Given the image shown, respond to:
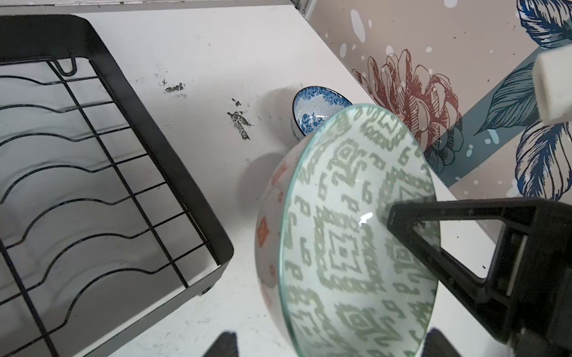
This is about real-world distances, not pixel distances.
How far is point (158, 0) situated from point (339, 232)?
51.7 cm

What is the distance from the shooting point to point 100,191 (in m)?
0.309

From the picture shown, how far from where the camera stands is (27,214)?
282 mm

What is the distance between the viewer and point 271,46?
1.818 ft

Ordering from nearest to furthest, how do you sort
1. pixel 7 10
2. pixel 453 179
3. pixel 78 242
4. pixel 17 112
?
pixel 78 242, pixel 17 112, pixel 7 10, pixel 453 179

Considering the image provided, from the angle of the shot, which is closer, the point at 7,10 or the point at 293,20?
the point at 7,10

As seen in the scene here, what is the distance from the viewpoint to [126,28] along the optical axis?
1.477 ft

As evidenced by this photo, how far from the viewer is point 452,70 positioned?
1.714ft

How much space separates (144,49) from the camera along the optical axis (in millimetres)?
444

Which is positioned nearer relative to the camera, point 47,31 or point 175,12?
point 47,31

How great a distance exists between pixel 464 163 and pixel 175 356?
0.553 metres

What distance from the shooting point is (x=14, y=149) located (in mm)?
303

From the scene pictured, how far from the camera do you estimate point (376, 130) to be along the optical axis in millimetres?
165

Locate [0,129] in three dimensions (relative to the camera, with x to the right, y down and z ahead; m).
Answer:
(-0.245, -0.041, 0.307)

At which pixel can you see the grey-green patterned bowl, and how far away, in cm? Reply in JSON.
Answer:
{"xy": [357, 260], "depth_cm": 19.3}

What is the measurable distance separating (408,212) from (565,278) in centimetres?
8.2

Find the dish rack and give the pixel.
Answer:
(161, 154)

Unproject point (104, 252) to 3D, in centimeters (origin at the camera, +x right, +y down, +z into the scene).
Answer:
(-14.9, 5.7, 28.7)

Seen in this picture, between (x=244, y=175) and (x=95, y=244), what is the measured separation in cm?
16.4
